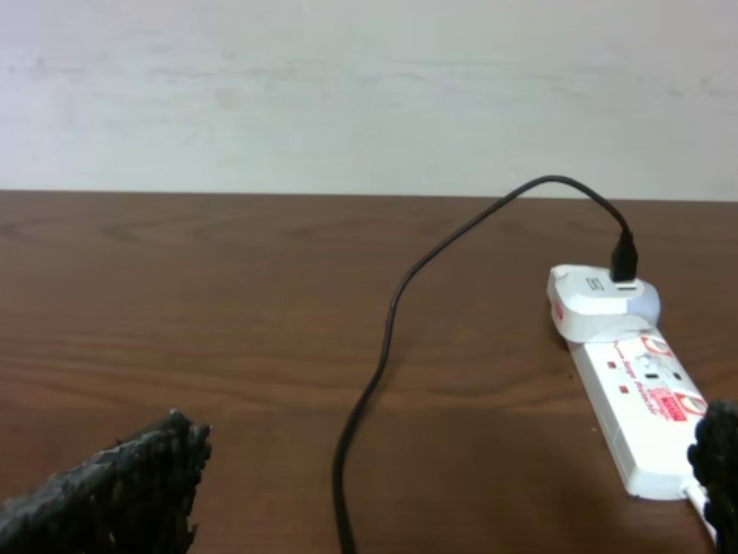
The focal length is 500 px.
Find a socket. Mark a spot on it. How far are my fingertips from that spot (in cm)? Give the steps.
Where the fingertips would meet: pixel (432, 458), depth ≈ 9.5 cm
Socket: pixel (646, 403), depth ≈ 29.4 cm
Ahead = object depth − fingertip depth = 29.4 − 9.5 = 19.9 cm
Right of the fingertips ≈ 12.6 cm
Down from the fingertips ≈ 4.1 cm
Straight-line distance = √(ahead² + right² + down²) = √(19.9² + 12.6² + 4.1²) = 23.9 cm
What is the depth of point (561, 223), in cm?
56.0
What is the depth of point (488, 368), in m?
0.355
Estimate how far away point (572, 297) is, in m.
0.334
